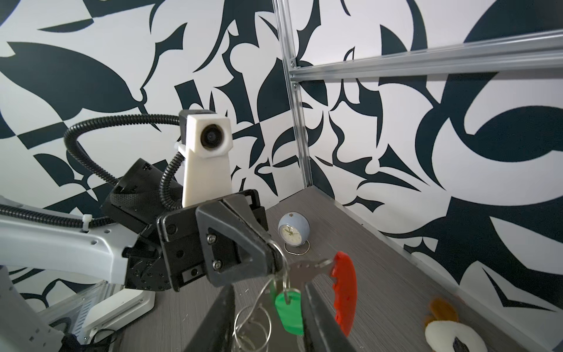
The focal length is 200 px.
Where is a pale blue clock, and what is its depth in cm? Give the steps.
Pixel: (293, 232)
Edges: (278, 231), (308, 234)
Apparent span = sqrt((308 - 278)^2 + (234 - 231)^2) = 30 px
Real span: about 8.5 cm
Distance from the camera = focal length * real span / apparent span = 200 * 8.5 / 30 = 56.7 cm
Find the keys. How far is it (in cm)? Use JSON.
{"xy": [288, 308], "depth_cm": 11.8}
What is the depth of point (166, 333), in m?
0.474
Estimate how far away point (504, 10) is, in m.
0.243
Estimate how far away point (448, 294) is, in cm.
40.1
